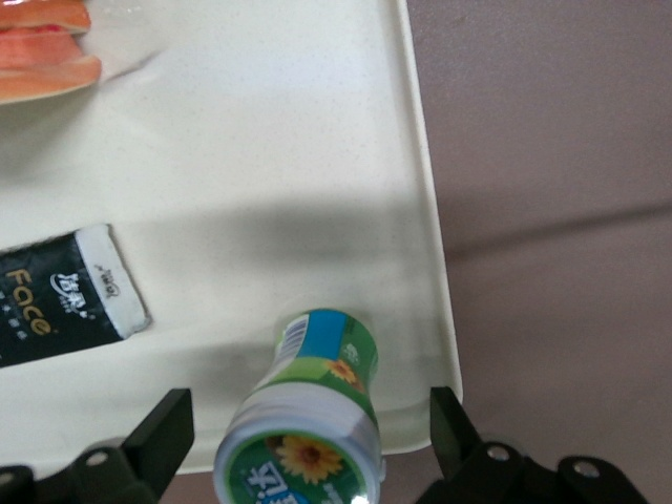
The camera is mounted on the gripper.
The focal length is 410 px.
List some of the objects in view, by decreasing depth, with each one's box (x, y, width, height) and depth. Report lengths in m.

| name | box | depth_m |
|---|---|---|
| white tray | [0, 0, 462, 475] | 0.182 |
| black tissue packet | [0, 225, 150, 143] | 0.177 |

